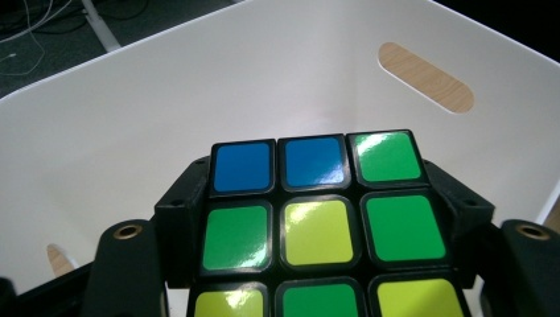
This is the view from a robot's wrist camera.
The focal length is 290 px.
Could you estimate how much farther point column 45, row 36 is from the camera than point column 140, row 85 in meters? Number only.
1.23
Give me the range from the camera to point column 318, row 192. Report lengths in meters. Number only.
0.08
From this vantage point, how far off is point column 20, row 64 in meters? Number only.
1.28
Ranking point column 79, row 24 and point column 17, row 175 by distance from the camera, which comes out farther?
point column 79, row 24
Give me the range from the camera to point column 94, row 36. Report lengths in meters. Number only.
1.42
